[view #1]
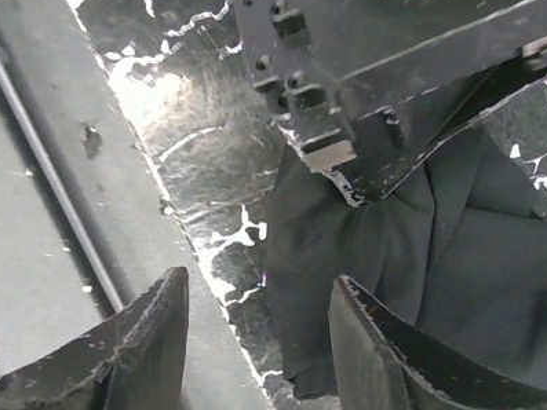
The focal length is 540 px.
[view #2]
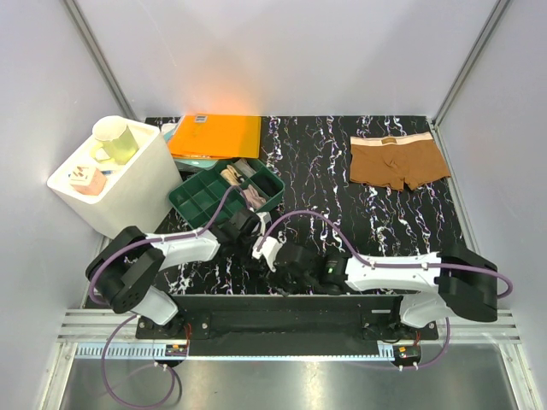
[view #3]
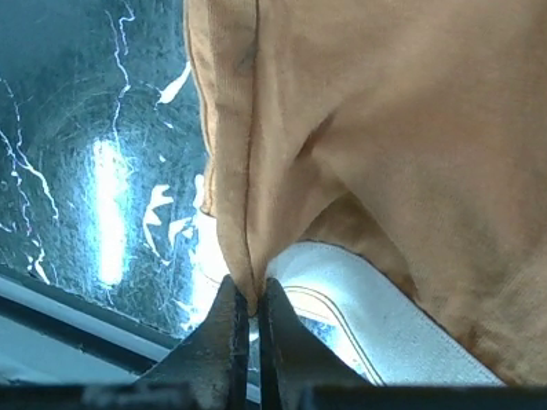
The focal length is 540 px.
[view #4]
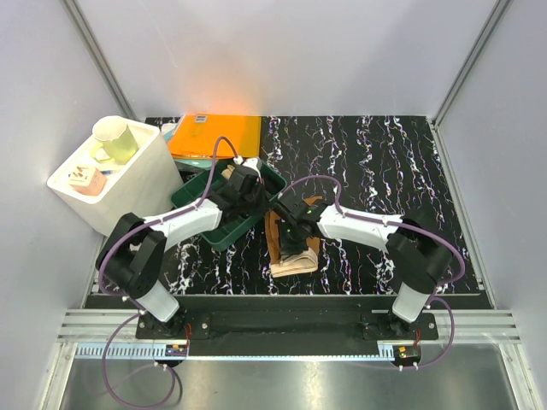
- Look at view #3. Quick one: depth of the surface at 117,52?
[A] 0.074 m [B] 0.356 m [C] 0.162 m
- [C] 0.162 m
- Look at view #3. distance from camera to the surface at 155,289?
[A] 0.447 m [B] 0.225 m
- [B] 0.225 m
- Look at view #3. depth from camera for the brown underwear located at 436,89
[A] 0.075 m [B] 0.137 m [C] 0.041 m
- [B] 0.137 m
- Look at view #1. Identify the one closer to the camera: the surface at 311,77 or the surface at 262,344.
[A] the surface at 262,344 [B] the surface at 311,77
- [B] the surface at 311,77
